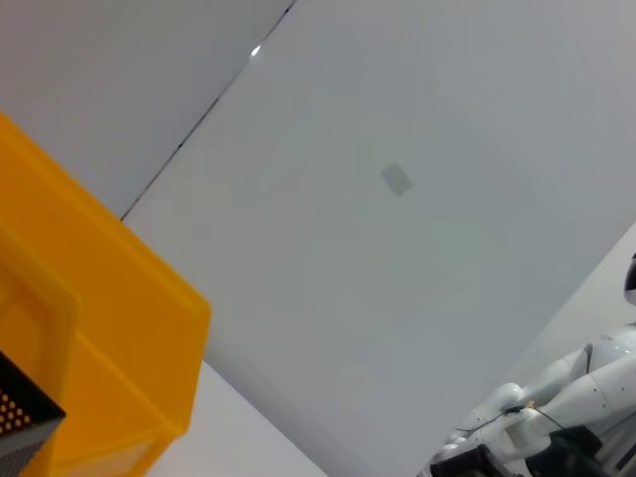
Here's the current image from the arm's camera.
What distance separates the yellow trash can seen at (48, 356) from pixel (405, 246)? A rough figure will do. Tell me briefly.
Around 51 centimeters.

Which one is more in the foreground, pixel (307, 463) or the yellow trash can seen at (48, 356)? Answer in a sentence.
The nearer one is the yellow trash can seen at (48, 356).

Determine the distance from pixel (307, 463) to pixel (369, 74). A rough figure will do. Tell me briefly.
Looks like 38 centimeters.

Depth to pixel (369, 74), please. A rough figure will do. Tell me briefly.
Approximately 77 centimeters.

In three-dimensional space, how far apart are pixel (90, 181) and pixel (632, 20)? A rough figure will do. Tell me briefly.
Around 53 centimeters, point to point.

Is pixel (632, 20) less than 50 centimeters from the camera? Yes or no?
No.

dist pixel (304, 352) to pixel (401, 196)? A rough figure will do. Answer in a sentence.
I get 18 centimeters.

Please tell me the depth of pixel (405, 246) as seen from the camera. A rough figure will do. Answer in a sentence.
I'd say 76 centimeters.

